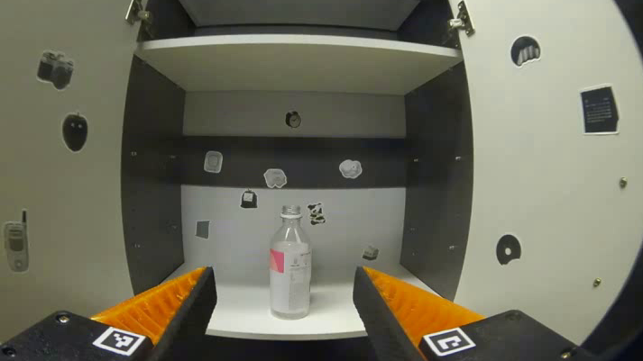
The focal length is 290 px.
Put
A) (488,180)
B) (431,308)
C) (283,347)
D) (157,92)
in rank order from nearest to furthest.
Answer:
(431,308) → (488,180) → (157,92) → (283,347)

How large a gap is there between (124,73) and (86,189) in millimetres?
170

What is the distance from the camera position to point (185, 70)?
40.9 centimetres

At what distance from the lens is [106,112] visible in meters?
0.247

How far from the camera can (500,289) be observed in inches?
10.12

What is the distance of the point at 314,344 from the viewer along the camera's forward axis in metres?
0.518

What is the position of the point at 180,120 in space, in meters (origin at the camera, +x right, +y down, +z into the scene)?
(-0.285, -0.135, 0.525)

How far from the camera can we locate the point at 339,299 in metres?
0.445

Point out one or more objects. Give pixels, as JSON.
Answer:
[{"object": "clear bottle", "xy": [290, 264]}]

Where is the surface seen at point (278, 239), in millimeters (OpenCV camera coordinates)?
(-55, 89, 371)

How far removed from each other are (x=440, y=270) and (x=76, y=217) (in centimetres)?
49.0

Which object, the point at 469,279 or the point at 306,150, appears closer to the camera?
the point at 469,279

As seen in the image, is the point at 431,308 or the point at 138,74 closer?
the point at 431,308

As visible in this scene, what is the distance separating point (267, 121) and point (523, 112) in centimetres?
45.6

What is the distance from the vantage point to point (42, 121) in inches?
5.85

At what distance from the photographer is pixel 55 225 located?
0.560 ft

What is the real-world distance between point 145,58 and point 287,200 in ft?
1.293

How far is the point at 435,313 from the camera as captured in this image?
10.2cm
